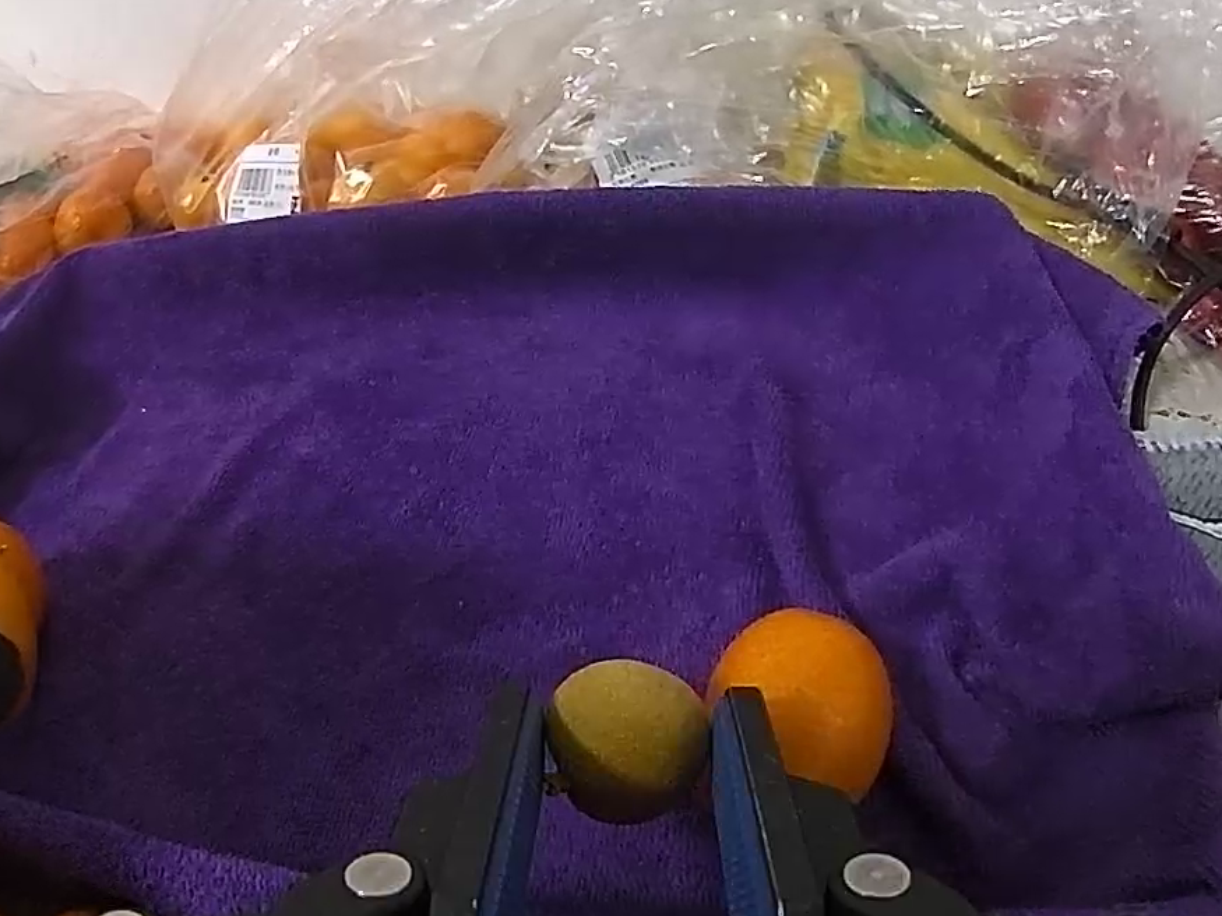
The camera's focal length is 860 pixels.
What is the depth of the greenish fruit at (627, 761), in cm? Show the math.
Real span ≈ 2.3 cm
Edge pixels: (627, 659), (627, 823)
Apparent span = 823 - 659 = 164 px
Depth = focal length × real span / apparent span = 860 × 2.3 / 164 = 12.1 cm
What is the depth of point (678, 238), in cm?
24.3
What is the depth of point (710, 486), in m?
0.201
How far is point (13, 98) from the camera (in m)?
0.276
